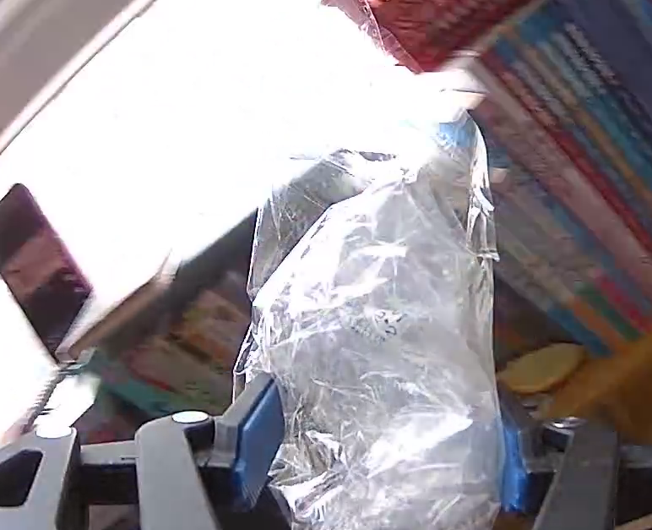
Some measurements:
Input: What distance separates the spot at pixel (89, 128) from the camera (meters)? Answer in JSON.
Output: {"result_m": 0.54}
Input: the depth at the spot at pixel (57, 27) (meters)? Answer in JSON.
Output: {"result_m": 0.45}
Input: What's the z-distance of the spot at pixel (32, 55) from the camera (meters)? Answer in JSON.
Output: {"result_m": 0.46}
Input: More than 0.3 meters between the camera and the spot at pixel (128, 212)? Answer in JSON.
Output: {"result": true}
Input: Estimate the distance between the camera and the spot at pixel (129, 15). (Unit: meters) Answer in JSON.
Output: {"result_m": 0.46}
Input: Tell me how far into the scene the spot at pixel (511, 127) sits, measured from the camera. (Unit: meters) Answer in JSON.
Output: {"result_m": 0.35}
